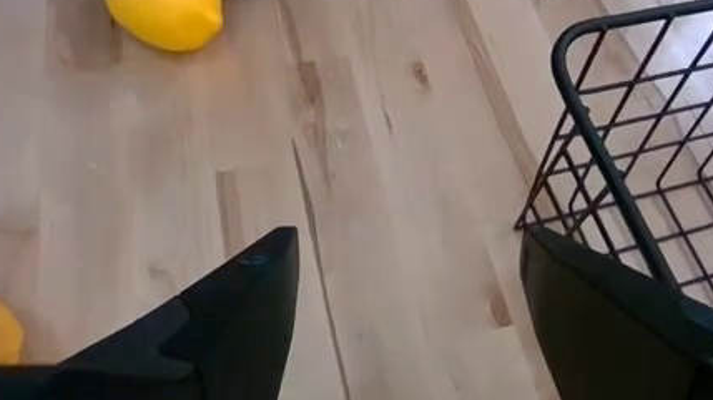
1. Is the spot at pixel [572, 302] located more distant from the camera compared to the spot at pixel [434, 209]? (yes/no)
No
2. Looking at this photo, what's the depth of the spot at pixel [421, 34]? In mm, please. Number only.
338
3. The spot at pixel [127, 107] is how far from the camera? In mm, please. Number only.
304
